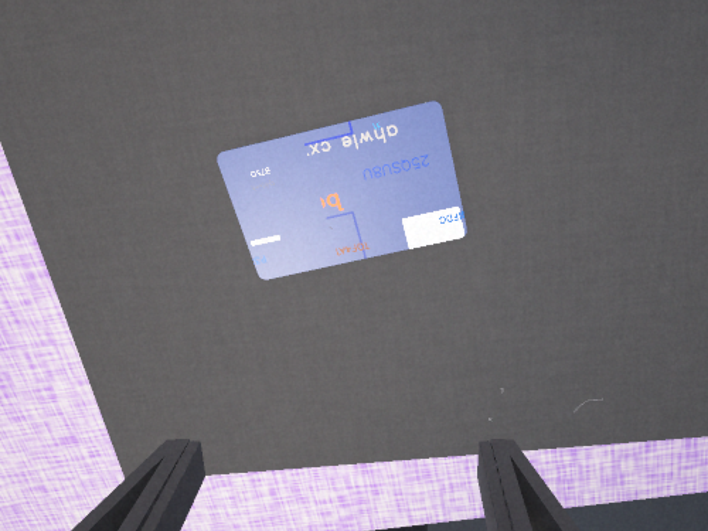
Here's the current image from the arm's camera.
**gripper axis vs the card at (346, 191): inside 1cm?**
no

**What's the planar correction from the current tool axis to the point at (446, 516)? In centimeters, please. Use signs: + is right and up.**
(3.4, -14.7)

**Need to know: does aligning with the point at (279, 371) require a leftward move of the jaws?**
yes

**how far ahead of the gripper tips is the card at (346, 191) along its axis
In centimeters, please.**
11.2

